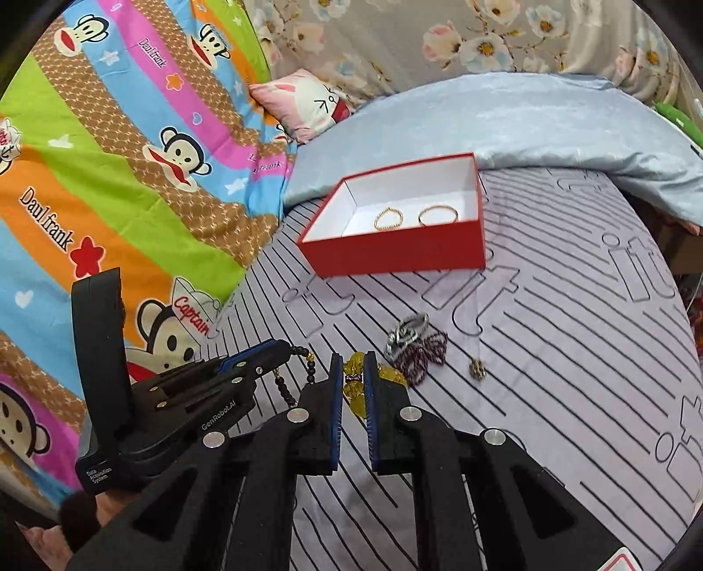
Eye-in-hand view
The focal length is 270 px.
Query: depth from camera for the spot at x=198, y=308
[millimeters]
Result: roughly 420 mm
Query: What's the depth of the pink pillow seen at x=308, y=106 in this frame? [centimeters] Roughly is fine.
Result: roughly 87 cm
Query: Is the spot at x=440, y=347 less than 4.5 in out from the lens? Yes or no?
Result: no
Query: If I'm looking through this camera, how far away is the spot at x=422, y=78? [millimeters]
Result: roughly 862 mm
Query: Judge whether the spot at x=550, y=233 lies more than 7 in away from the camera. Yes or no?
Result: yes
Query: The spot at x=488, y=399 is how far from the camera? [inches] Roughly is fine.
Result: roughly 7 in
